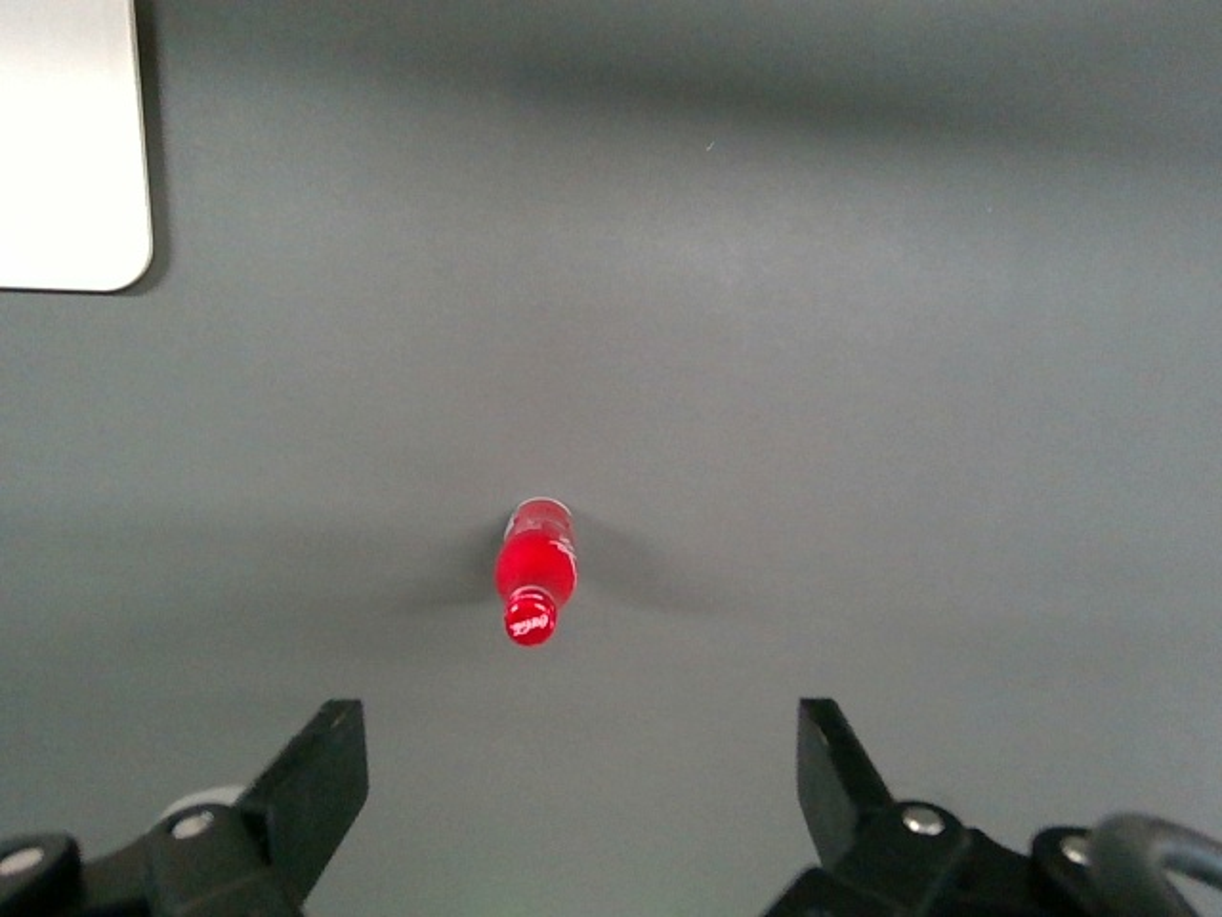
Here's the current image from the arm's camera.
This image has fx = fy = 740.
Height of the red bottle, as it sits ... 18 centimetres
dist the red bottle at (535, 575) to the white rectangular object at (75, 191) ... 43 centimetres
